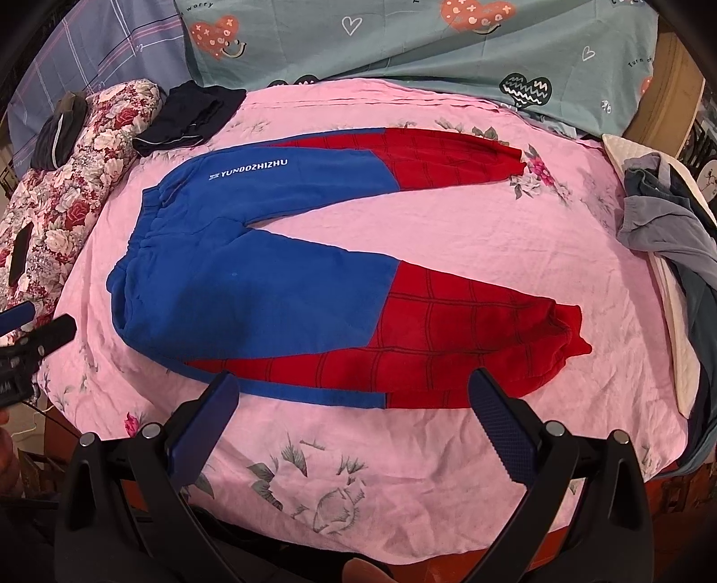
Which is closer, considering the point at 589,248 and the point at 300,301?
the point at 300,301

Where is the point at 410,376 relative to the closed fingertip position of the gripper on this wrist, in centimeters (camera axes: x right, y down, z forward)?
(4.6, 3.4, 9.5)

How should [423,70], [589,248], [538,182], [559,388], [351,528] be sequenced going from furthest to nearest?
[423,70], [538,182], [589,248], [559,388], [351,528]

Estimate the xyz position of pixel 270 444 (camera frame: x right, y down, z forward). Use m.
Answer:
(-0.073, 0.130, 0.208)

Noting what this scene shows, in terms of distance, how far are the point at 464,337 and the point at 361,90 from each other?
0.531 metres

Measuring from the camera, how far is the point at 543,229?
32.6cm

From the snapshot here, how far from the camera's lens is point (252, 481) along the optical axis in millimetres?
186

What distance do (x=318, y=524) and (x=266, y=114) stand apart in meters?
0.661

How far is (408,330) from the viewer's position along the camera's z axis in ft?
0.846

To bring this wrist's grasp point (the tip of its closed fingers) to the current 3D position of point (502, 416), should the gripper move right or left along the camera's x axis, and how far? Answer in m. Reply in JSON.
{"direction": "right", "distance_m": 0.048}

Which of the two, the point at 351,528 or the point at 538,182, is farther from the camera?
the point at 538,182

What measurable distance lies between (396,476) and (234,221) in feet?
1.085

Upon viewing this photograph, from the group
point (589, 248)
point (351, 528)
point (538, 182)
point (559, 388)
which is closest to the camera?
point (351, 528)

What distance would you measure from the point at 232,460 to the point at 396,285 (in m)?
0.234

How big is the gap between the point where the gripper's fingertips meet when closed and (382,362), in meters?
0.112

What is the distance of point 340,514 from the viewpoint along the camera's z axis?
6.74 inches

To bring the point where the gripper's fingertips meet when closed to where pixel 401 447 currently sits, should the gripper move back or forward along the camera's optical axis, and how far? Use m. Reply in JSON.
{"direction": "forward", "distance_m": 0.076}

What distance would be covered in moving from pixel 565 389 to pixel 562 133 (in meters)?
0.607

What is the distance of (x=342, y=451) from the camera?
20.6 centimetres

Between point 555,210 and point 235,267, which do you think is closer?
point 235,267

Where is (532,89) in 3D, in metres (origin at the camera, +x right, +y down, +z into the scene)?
(0.423, -0.487, 0.413)

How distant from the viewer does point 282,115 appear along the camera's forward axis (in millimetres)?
464

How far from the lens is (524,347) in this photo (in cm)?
21.2

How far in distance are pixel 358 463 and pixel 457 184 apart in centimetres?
36.7

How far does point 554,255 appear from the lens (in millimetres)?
305

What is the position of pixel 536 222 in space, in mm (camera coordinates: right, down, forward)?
(266, -105, 331)

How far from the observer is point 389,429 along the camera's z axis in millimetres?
214
